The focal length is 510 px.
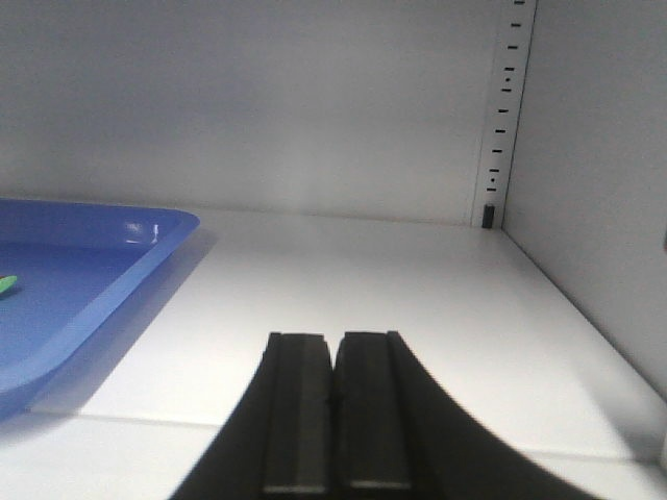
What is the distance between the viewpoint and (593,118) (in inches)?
13.43

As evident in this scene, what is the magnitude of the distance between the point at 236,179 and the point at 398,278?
0.25m

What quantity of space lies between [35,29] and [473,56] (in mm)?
434

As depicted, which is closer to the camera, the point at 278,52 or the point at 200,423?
the point at 200,423

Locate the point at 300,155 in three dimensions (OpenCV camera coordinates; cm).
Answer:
(-3.4, -8.1, 54.2)

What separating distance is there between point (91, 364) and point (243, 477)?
20.5 cm

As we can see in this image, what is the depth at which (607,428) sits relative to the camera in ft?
0.73

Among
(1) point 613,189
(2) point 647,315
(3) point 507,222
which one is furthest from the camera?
(3) point 507,222

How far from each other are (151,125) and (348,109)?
0.21 meters

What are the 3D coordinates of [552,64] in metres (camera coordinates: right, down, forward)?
(0.181, -0.139, 0.426)

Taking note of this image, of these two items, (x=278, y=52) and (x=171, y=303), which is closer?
(x=171, y=303)

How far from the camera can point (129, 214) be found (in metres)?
0.41

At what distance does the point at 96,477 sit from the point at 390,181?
0.42 meters

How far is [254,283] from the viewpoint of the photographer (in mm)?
351

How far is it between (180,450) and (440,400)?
14.2 cm

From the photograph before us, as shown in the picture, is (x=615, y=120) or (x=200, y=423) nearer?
(x=200, y=423)

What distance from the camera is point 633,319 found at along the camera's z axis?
0.28 meters

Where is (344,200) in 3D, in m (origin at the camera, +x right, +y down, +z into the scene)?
(0.013, -0.035, 0.553)

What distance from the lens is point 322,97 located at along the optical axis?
0.52m

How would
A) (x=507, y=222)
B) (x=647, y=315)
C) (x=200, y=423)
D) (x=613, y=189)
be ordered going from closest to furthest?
(x=200, y=423) → (x=647, y=315) → (x=613, y=189) → (x=507, y=222)

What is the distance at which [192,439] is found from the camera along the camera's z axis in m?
0.20

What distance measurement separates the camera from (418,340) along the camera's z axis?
29.0 cm

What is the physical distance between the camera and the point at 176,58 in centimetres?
52.0
